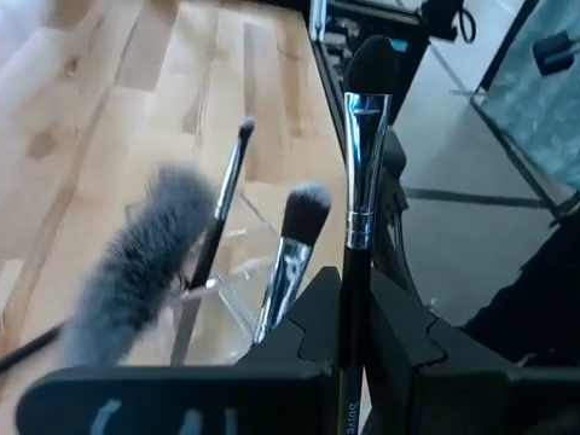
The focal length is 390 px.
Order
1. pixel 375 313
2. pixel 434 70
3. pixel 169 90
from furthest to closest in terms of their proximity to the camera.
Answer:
pixel 434 70 > pixel 169 90 > pixel 375 313

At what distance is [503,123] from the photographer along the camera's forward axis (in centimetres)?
226.7

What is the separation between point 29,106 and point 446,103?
8.177 ft

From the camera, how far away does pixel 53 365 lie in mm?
208

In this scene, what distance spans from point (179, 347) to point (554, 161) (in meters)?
2.303

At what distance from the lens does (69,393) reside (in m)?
0.036

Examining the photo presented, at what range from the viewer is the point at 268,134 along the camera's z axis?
0.384m

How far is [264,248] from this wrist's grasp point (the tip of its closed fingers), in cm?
18.2

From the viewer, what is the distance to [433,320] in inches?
2.86

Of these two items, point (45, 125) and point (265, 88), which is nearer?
point (45, 125)

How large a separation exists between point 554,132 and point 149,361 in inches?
92.17

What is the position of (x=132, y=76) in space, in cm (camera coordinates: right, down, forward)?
(-16.0, -14.3, 41.0)

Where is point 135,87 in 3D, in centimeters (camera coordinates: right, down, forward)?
(-15.1, -12.8, 39.8)

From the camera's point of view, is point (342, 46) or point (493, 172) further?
point (493, 172)

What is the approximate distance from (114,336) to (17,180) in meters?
0.240

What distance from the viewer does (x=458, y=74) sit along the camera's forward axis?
270.5cm

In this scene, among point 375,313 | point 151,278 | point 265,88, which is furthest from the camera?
point 265,88

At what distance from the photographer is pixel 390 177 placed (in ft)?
0.992

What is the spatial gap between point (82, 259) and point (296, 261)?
0.156 metres

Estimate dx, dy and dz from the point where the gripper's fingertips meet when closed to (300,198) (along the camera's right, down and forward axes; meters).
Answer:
(-0.013, -0.028, 0.063)

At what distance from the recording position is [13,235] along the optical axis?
0.846 feet

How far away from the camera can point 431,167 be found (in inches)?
74.84

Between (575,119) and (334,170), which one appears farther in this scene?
(575,119)

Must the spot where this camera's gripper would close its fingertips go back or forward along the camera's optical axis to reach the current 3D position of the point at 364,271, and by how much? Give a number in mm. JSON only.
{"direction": "back", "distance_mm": 20}

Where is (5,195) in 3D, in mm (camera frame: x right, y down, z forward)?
(-193, -15, 278)

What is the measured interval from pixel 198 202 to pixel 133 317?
0.036 metres

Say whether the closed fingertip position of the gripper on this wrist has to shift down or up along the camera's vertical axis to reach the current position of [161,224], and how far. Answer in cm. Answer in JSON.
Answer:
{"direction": "up", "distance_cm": 1.8}
